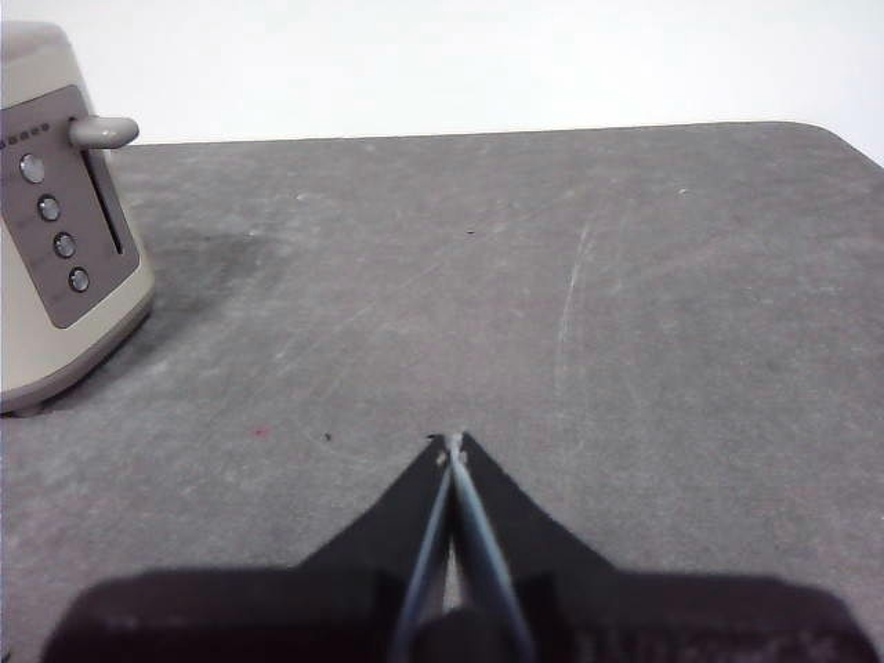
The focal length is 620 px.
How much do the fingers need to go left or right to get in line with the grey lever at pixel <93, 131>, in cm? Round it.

Left by 19 cm

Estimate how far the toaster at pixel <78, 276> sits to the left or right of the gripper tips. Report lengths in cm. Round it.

Left by 20 cm

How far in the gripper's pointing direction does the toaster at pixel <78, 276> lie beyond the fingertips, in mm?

About 222 mm

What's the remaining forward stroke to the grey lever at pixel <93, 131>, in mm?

About 239 mm

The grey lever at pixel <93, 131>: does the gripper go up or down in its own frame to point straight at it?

Up

